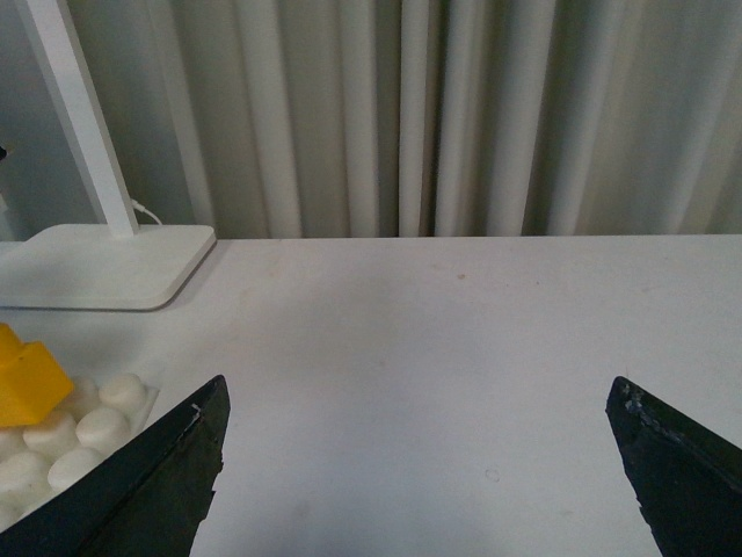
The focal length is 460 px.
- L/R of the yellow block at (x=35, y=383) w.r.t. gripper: Left
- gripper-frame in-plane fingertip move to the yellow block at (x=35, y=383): 203 mm left, 113 mm down
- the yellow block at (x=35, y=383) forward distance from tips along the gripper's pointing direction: 124 mm
